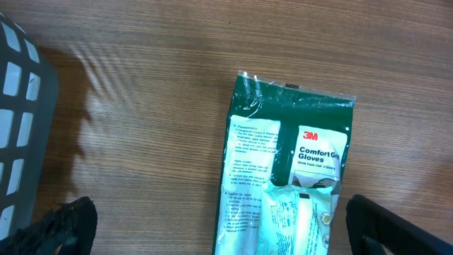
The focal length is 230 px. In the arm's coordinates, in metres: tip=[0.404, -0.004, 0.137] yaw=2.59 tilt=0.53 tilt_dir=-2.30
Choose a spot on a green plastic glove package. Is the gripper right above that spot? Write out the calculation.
Green plastic glove package: pixel (290, 120)
Going straight down, the gripper lands at: (211, 169)
Error right in the image ~ 0.078 m
Error up in the image ~ 0.051 m
Image right, in the arm's axes = (cos(yaw), sin(yaw)) = (cos(2.59), sin(2.59)) = (-0.852, 0.524)
Image up, in the arm's axes = (-sin(yaw), cos(yaw)) = (-0.524, -0.852)
Move = error right * image right + error up * image up = 0.078 * (-0.852, 0.524) + 0.051 * (-0.524, -0.852) = (-0.093, -0.003) m
Target = tip + move = (0.404, -0.004) + (-0.093, -0.003) = (0.311, -0.007) m
Length of the move = sqrt((-0.093)**2 + (-0.003)**2) = 0.093 m
Lined up (within 0.02 m)? 0.093 >= 0.02, so no
